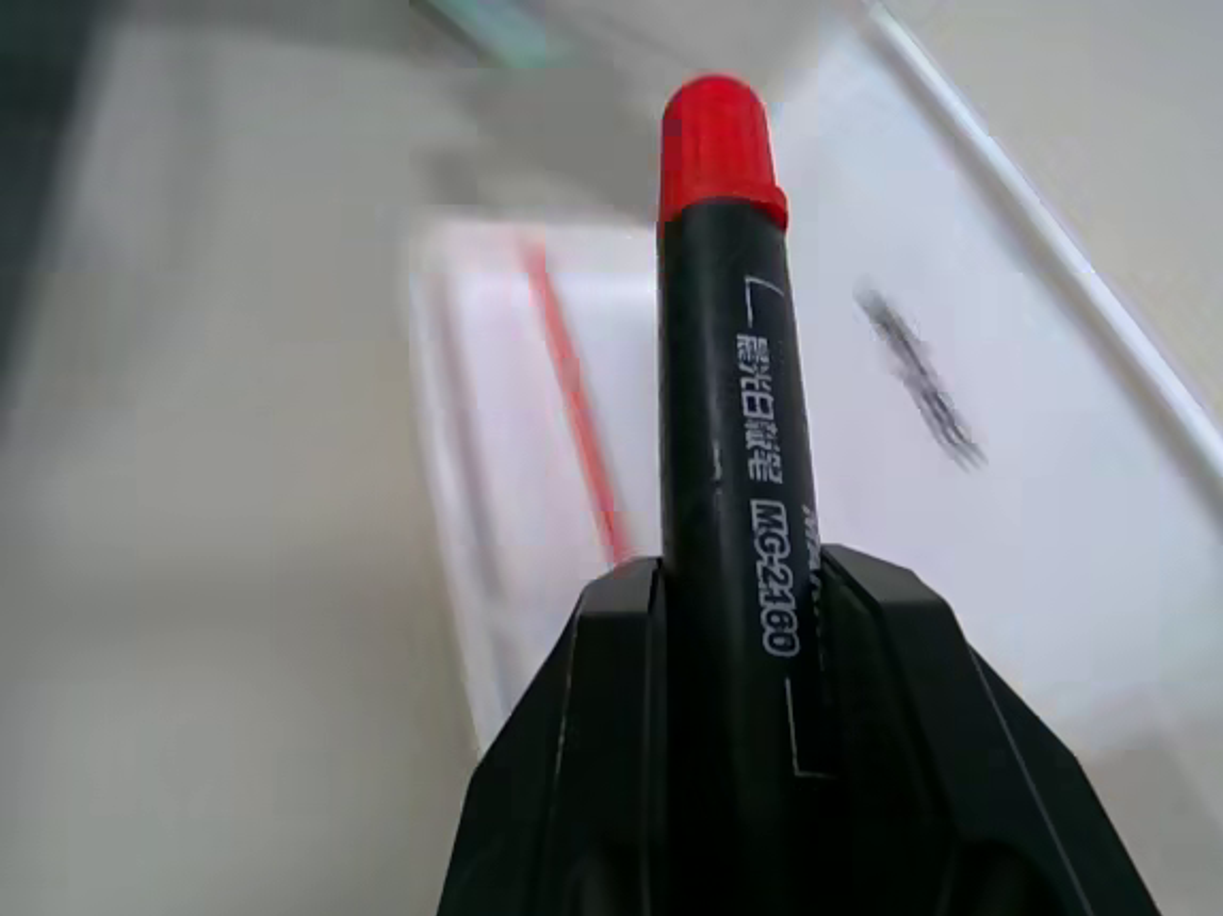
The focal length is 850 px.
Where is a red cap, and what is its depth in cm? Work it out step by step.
Pixel: (716, 154)
Edges: (664, 148), (770, 153)
Size in the image = √((770 - 664)² + (153 - 148)²) = 106 px
Physical size ≈ 1.5 cm
Depth = focal length × physical size / size in the image = 850 × 1.5 / 106 = 12.0 cm
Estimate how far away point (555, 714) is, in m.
0.066
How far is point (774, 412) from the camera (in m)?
0.097
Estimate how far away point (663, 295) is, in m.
0.110
